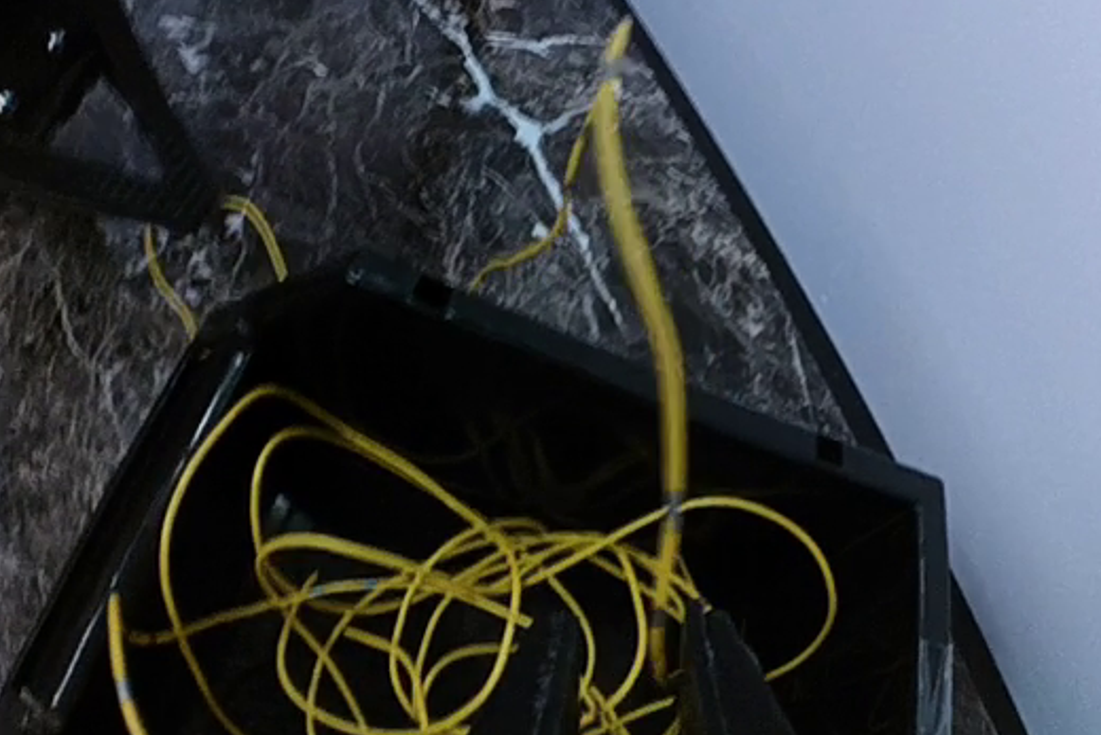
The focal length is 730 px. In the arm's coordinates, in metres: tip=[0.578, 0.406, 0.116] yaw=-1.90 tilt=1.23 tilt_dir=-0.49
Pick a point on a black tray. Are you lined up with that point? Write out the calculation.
Black tray: pixel (416, 361)
Where the gripper would land if lowered vertically: (482, 715)
Error right in the picture: about -0.034 m
Error up in the picture: about 0.060 m
Picture right, in the arm's axes = (cos(yaw), sin(yaw)) = (cos(-1.90), sin(-1.90)) = (-0.323, -0.946)
Picture up, in the arm's axes = (-sin(yaw), cos(yaw)) = (0.946, -0.323)
Move = error right * picture right + error up * picture up = -0.034 * (-0.323, -0.946) + 0.060 * (0.946, -0.323) = (0.068, 0.013) m
Target = tip + move = (0.578, 0.406) + (0.068, 0.013) = (0.646, 0.419) m
Distance to move = sqrt(0.068^2 + 0.013^2) = 0.069 m
Lined up (within 0.02 m)? 0.069 >= 0.02, so no
